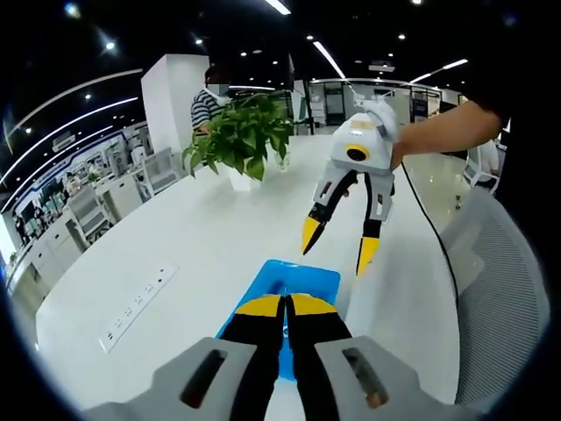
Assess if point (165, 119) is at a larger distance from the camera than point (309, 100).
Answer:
Yes.
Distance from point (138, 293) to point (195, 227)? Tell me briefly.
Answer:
Close to 0.26 m.
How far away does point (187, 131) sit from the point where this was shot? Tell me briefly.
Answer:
Depth: 2.62 m.
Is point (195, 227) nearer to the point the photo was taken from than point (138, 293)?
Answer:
No.
